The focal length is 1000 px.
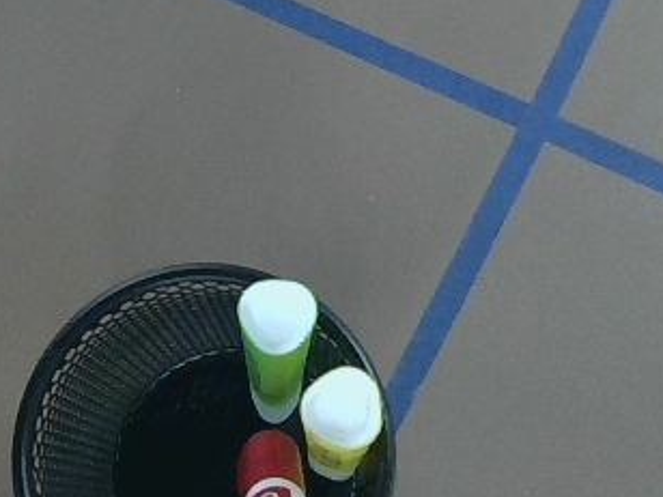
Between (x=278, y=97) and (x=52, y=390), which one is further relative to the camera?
(x=278, y=97)

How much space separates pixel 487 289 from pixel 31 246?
158 mm

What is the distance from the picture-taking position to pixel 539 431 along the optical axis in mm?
329

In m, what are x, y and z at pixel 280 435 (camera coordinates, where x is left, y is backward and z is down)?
(0.012, -0.241, 0.045)

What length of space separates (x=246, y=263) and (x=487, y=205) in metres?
0.08

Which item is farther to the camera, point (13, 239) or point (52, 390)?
point (13, 239)

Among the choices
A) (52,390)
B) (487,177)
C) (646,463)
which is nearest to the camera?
(52,390)

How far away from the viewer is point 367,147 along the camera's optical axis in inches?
13.87

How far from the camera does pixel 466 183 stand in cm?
34.9

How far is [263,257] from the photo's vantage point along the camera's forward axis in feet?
1.12

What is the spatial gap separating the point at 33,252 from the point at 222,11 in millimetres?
112

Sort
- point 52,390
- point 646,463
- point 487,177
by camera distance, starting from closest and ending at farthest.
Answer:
point 52,390 < point 646,463 < point 487,177

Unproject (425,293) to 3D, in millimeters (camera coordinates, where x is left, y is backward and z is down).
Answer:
(-31, -340, 15)

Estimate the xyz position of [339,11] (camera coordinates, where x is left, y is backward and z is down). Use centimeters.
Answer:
(-0.2, -36.5, -8.6)

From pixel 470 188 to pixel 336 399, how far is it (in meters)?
0.14

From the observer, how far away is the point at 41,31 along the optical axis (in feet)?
1.19

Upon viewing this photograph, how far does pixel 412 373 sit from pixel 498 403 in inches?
1.14

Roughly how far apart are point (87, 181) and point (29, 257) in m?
0.03

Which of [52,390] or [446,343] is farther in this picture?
[446,343]

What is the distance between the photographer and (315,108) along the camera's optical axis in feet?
1.17

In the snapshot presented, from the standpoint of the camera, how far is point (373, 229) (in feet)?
1.13

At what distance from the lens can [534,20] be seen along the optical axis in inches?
14.34

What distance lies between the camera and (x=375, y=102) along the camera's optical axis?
35.7 centimetres
